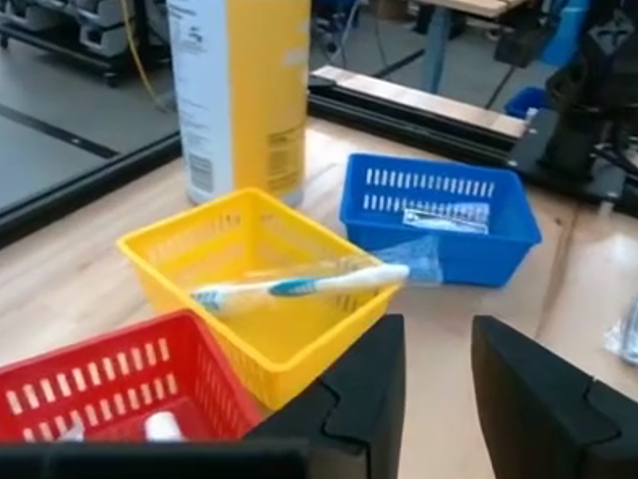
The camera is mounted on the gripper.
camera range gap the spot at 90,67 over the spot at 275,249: 269.5 centimetres
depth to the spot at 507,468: 7.8 centimetres
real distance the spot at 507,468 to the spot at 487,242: 31.4 centimetres
